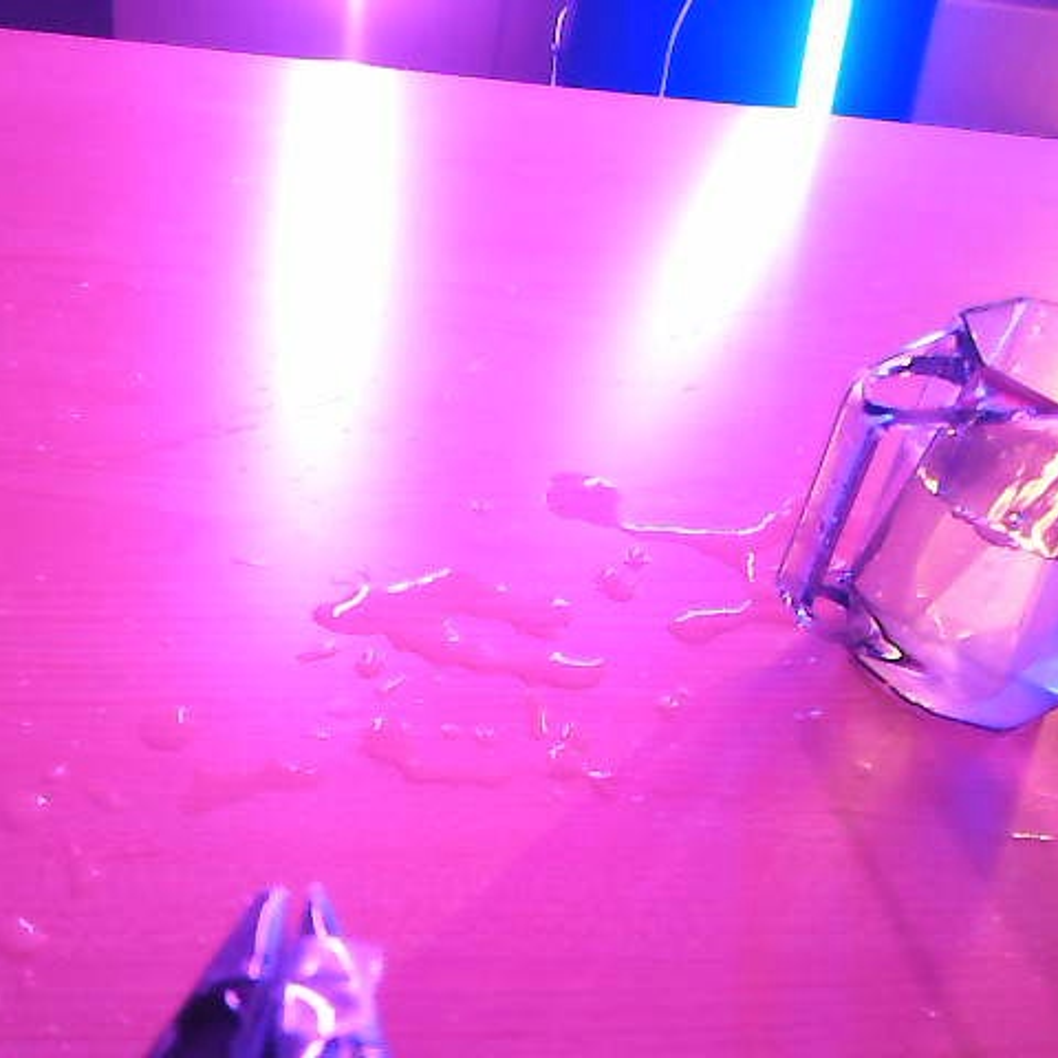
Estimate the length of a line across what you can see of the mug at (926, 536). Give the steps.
True size: about 10.8 cm
Endpoints: (926, 338), (926, 708)
Apparent size = 708 - 338 = 370 px
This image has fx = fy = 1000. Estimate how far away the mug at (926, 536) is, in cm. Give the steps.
Depth = focal length * true size / apparent size = 1000 * 10.8 / 370 = 29.2 cm
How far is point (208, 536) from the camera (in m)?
0.32
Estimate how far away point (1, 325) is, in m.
0.41
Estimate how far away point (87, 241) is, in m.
0.49
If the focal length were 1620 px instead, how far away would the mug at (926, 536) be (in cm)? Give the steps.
Depth = focal length * true size / apparent size = 1620 * 10.8 / 370 = 47.3 cm
